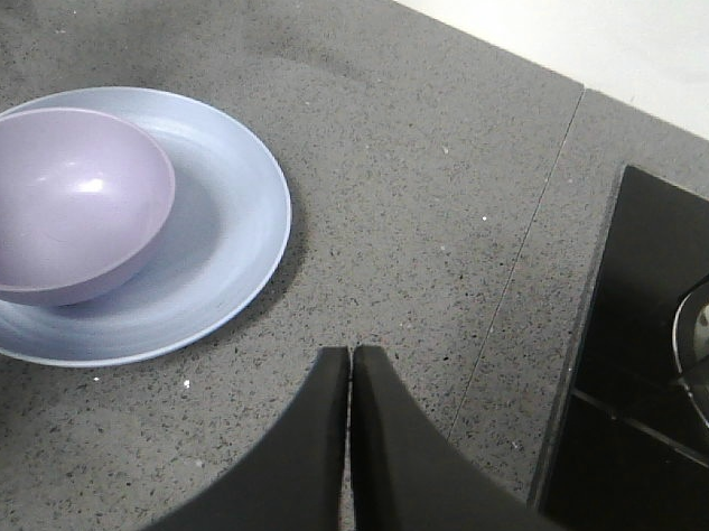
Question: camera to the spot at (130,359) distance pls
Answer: about 292 millimetres

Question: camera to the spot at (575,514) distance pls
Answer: about 309 millimetres

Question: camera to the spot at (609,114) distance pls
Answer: about 558 millimetres

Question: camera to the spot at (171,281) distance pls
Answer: about 337 millimetres

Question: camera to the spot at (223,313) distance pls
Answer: about 328 millimetres

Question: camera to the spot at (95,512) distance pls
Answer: about 269 millimetres

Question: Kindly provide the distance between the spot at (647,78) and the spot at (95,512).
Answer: about 594 millimetres

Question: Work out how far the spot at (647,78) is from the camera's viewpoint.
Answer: about 558 millimetres

